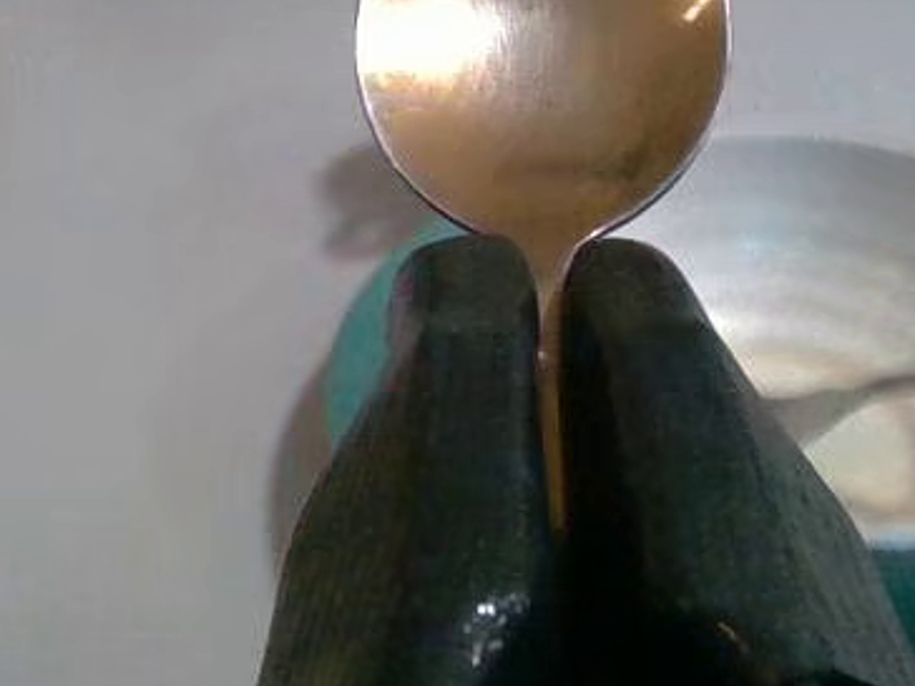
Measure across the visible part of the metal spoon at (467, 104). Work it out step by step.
Physical size ≈ 4.1 cm
Edge pixels: (357, 64), (670, 180)
Size in pixels = √((670 - 357)² + (180 - 64)²) = 334 px
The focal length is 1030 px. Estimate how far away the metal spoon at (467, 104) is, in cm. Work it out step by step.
Depth = focal length × physical size / size in pixels = 1030 × 4.1 / 334 = 12.6 cm
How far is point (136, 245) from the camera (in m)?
0.40
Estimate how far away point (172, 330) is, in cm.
34.6
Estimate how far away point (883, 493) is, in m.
0.24
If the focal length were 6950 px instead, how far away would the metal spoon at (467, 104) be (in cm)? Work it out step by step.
Depth = focal length × physical size / size in pixels = 6950 × 4.1 / 334 = 85.3 cm
